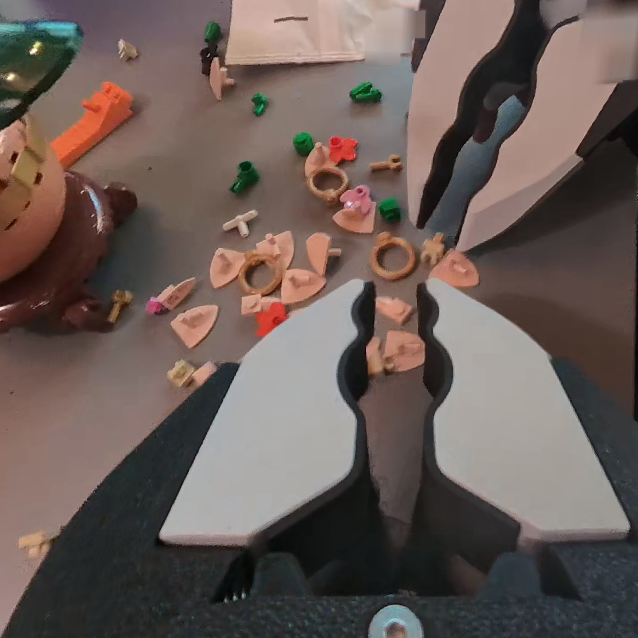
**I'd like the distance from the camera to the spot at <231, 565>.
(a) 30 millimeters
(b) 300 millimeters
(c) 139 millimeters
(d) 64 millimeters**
d

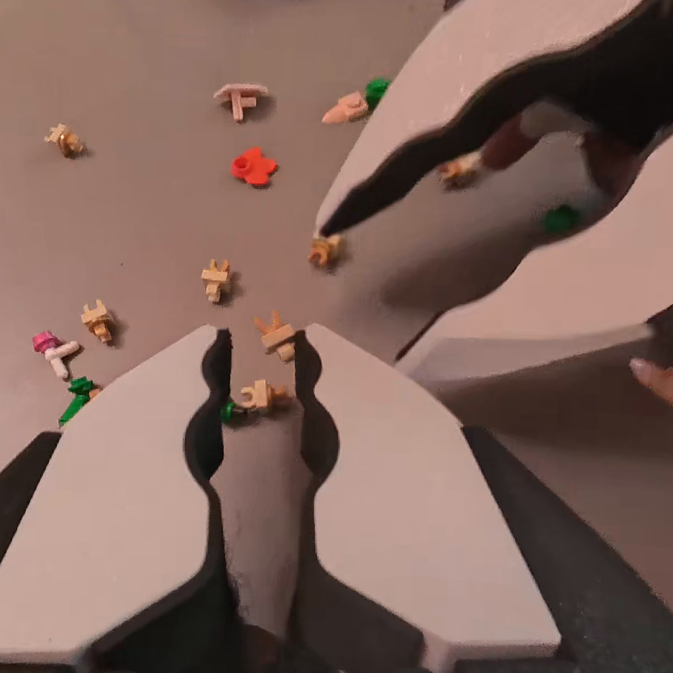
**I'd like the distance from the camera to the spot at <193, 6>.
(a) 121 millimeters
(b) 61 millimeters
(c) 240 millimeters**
c

